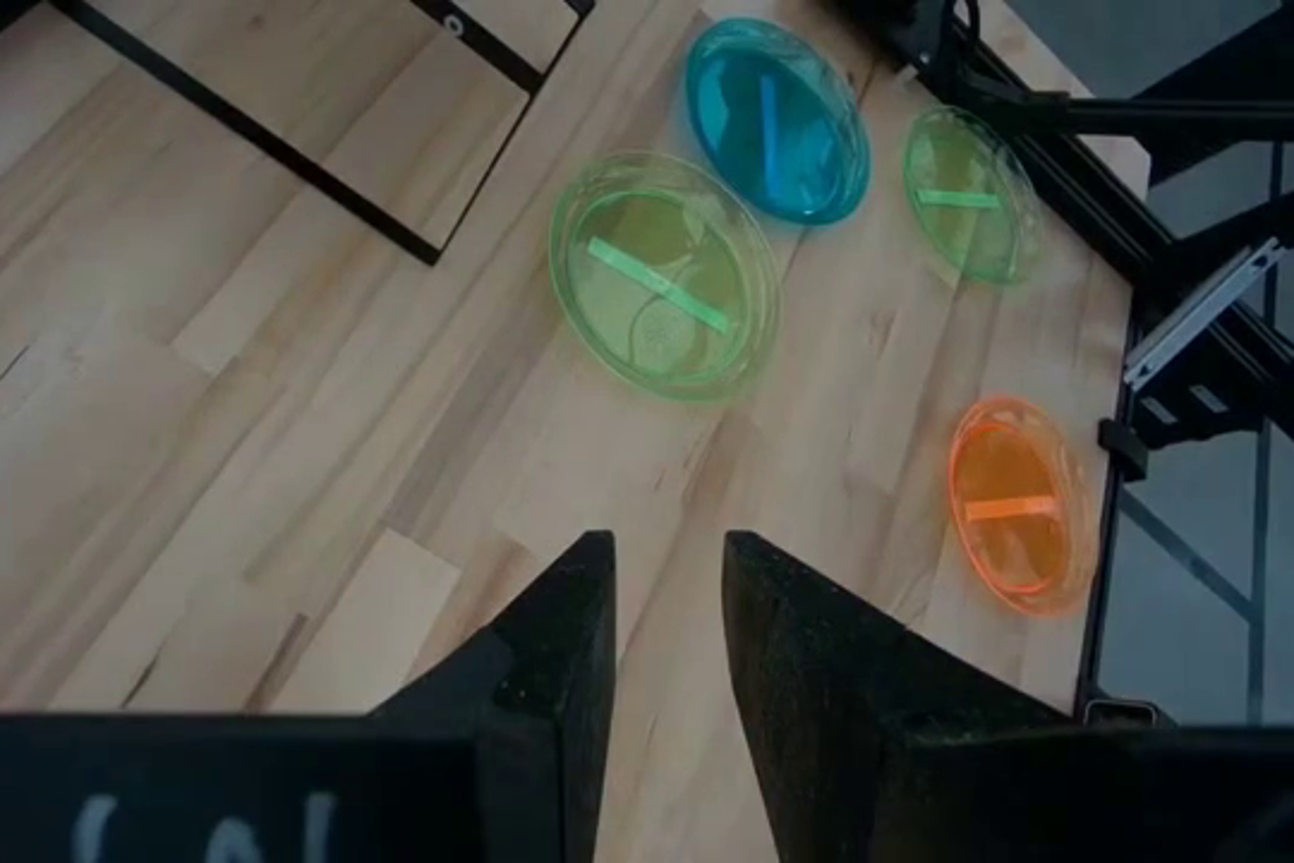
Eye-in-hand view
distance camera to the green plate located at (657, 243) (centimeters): 46.7
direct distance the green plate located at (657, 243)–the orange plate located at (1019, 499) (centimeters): 32.9
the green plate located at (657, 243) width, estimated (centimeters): 15.6
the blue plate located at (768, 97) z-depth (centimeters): 54.1
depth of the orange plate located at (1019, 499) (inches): 22.1
